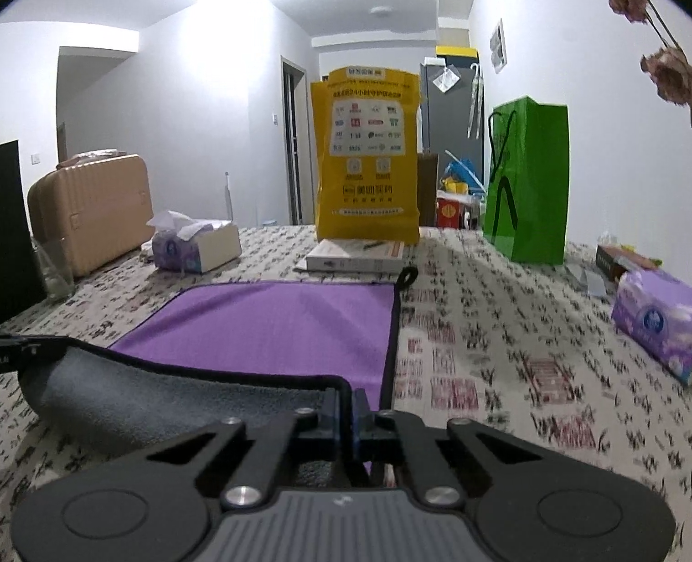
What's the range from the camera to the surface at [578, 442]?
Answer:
It's about 16.5 cm away.
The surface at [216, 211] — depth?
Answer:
Depth: 299.3 cm.
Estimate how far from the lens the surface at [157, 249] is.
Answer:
Looks like 52.9 cm.
